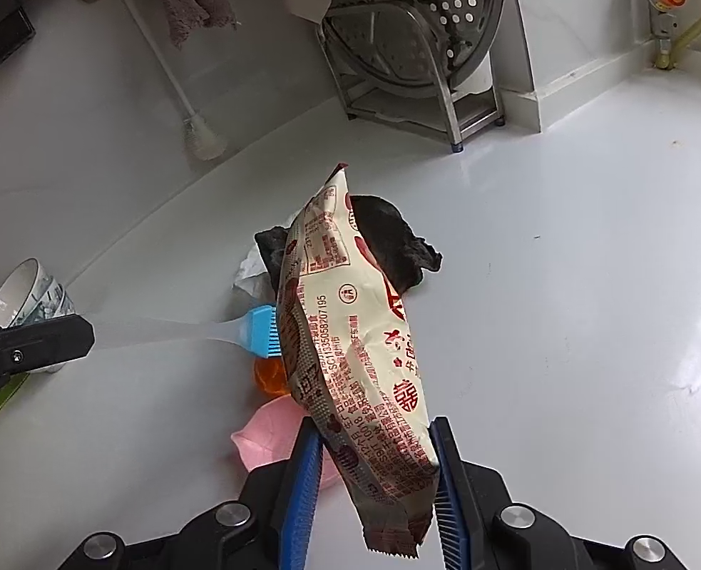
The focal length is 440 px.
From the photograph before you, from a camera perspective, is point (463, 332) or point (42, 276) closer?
point (463, 332)

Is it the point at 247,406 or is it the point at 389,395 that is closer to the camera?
the point at 389,395

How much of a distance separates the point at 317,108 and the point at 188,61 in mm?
190

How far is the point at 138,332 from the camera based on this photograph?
420 millimetres

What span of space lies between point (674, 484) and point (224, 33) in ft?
1.981

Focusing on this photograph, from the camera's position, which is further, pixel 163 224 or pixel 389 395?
pixel 163 224

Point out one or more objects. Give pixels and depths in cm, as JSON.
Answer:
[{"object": "blue silicone brush", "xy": [264, 322], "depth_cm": 26.1}, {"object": "snack wrapper", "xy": [364, 360], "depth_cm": 11.2}, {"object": "desk", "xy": [621, 310], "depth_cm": 24.8}]

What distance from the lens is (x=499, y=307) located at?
0.937ft

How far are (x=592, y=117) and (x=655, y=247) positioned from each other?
0.220 meters

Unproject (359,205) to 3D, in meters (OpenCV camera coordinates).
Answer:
(0.007, -0.065, 0.357)

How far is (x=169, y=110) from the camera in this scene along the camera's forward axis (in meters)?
0.477

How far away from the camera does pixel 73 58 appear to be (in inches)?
15.00

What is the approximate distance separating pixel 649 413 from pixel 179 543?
240 mm

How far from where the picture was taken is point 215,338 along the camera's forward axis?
362 mm

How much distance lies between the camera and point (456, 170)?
41.7cm

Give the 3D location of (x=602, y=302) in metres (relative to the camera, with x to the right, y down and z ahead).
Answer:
(0.167, 0.008, 0.258)

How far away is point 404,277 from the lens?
323 millimetres

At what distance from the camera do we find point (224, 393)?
1.044ft
